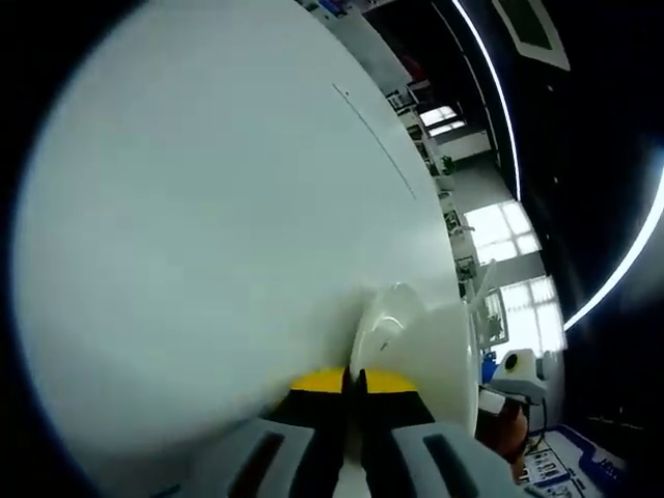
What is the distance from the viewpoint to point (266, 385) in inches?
3.15

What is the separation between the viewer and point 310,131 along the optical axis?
159mm

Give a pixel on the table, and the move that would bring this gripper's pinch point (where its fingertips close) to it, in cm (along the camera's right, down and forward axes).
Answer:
(208, 208), offset (-5.7, -7.6, -4.7)

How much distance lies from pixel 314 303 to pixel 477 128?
6636 millimetres

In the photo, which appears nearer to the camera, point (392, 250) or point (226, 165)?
point (226, 165)

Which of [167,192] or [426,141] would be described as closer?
[167,192]

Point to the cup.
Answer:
(449, 353)

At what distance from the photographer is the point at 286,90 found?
0.143 metres

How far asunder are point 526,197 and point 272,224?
19.083 feet

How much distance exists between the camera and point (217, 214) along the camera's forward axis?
81 mm

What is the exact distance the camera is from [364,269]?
6.85 inches

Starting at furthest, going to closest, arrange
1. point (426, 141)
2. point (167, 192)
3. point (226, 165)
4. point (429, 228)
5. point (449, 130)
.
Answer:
point (449, 130)
point (426, 141)
point (429, 228)
point (226, 165)
point (167, 192)

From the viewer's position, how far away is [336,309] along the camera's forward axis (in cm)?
13.2

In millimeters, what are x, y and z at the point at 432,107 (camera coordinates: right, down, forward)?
(2252, -4299, 4353)

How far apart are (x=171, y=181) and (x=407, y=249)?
0.265 meters

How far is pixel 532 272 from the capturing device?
134.14 inches

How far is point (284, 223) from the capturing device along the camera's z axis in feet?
0.375

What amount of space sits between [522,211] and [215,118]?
610.9cm

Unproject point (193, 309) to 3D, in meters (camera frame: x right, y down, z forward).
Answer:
(-0.056, 0.015, 0.064)
